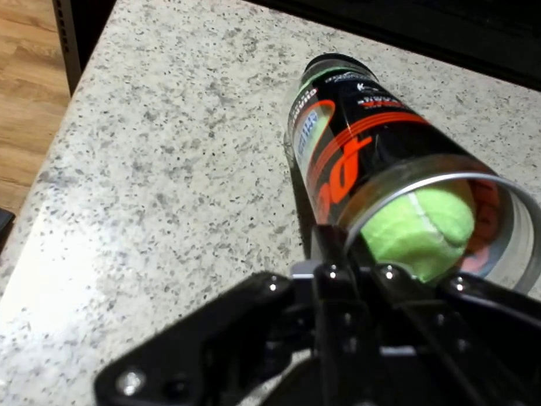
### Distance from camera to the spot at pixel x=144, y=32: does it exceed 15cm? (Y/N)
Y

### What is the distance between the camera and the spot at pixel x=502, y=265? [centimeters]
Estimated at 18.5cm.

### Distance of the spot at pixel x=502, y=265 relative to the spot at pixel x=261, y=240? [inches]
Just about 6.2in.

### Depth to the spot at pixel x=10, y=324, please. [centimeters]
Looks like 23.4cm.

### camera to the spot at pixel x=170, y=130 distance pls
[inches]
About 12.7in.

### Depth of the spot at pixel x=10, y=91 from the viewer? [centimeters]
127.1cm.

